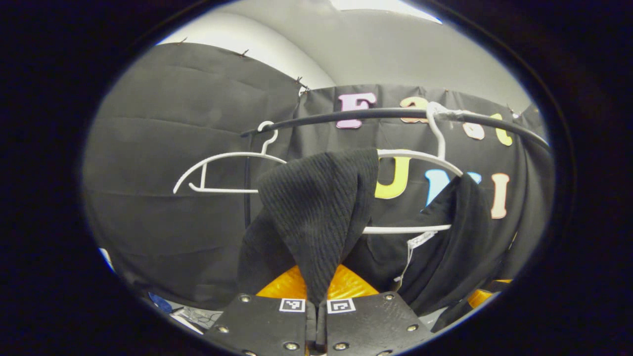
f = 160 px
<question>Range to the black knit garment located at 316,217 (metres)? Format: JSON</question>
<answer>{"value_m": 0.101}</answer>
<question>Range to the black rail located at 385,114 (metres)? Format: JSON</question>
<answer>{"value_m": 0.216}</answer>
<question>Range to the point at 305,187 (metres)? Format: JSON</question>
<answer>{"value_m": 0.105}</answer>
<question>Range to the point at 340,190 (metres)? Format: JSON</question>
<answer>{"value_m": 0.100}</answer>
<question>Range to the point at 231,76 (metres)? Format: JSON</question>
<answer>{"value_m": 0.716}</answer>
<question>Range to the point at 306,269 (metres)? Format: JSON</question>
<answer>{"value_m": 0.087}</answer>
